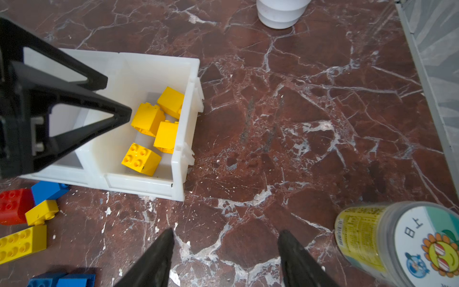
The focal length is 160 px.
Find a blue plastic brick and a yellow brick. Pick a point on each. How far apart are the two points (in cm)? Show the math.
Blue plastic brick: pixel (46, 190), depth ≈ 24.7 cm
Yellow brick: pixel (141, 159), depth ≈ 22.7 cm
Gap across the image ≈ 16.2 cm
Depth gap = 24.7 − 22.7 = 2.0 cm
Straight-line distance = √(gap across the image² + depth gap²) = √(16.2² + 2.0²) = 16.3 cm
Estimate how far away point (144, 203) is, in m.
0.251
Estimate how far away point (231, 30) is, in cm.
34.7
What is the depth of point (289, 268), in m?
0.079
